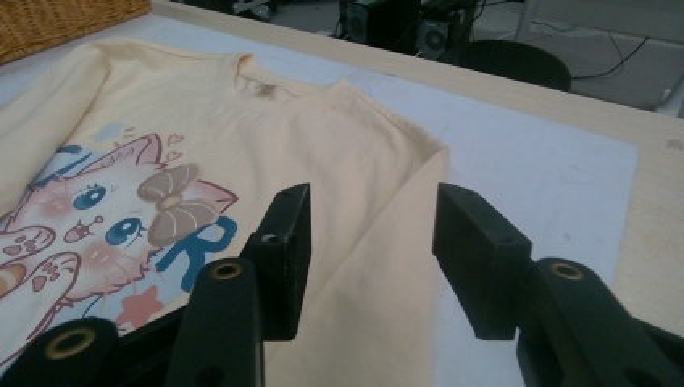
Is it the case that pixel <455, 245> is closer to the camera than pixel <58, 207>? Answer yes or no.

Yes

Determine whether pixel <625, 282> is located at a distance greater than 35 centimeters from the camera. Answer yes or no.

No

How far does pixel <41, 133> lie from the point of view of this shot? Round it.

29 centimeters

Which is closer to the camera if you compare pixel <307, 29> and pixel <442, 16>?

Pixel <442, 16>

